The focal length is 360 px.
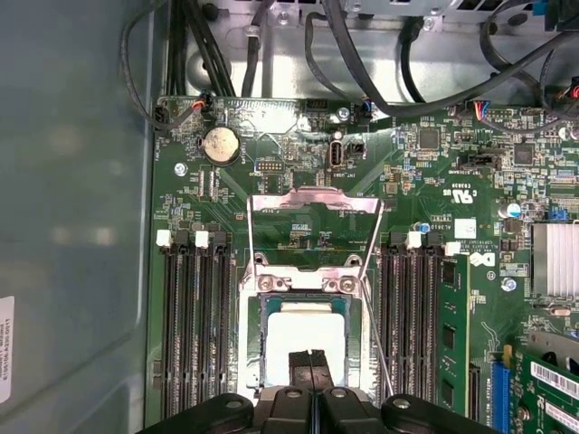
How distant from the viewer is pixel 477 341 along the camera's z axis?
0.210 m

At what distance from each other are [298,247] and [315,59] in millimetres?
120

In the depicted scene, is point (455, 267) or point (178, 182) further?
point (178, 182)

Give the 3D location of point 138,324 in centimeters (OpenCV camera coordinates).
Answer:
(-8.2, 5.7, 19.7)

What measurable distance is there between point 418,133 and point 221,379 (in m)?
0.184

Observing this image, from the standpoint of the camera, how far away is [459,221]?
0.695ft

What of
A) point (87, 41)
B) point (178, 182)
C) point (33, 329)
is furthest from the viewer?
point (178, 182)

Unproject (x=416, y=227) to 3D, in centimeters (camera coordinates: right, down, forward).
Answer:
(7.6, 0.4, 21.1)

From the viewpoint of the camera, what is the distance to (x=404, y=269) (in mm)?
207

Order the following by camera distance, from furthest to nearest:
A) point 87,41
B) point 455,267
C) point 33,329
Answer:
point 455,267 > point 87,41 > point 33,329

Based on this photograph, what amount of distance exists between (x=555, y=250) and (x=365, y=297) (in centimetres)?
11.1

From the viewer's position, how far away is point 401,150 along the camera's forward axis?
213 millimetres

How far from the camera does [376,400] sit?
0.205m

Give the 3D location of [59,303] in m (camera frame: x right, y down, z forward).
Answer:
(-0.082, 0.030, 0.127)

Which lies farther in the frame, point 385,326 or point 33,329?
point 385,326

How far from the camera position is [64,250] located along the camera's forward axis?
13.0 cm

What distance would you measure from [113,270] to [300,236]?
10.0 cm

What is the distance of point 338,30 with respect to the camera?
0.149 metres

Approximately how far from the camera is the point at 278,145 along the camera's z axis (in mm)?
211

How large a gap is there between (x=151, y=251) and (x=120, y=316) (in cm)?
4.2

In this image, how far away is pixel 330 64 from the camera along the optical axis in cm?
22.7

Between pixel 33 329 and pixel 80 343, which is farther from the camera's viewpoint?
pixel 80 343

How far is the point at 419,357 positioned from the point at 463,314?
4.1cm
